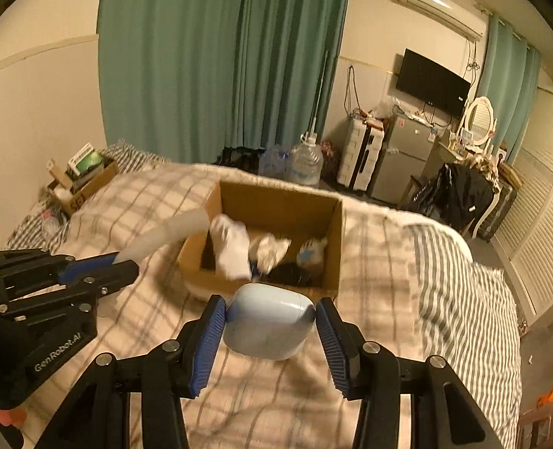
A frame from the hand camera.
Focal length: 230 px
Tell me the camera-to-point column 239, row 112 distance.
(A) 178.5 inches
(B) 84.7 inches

B

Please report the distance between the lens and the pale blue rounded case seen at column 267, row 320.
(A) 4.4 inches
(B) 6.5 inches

A

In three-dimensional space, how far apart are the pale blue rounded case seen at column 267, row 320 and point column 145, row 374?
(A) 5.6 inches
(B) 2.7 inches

B

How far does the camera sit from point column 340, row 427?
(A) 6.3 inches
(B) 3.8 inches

A

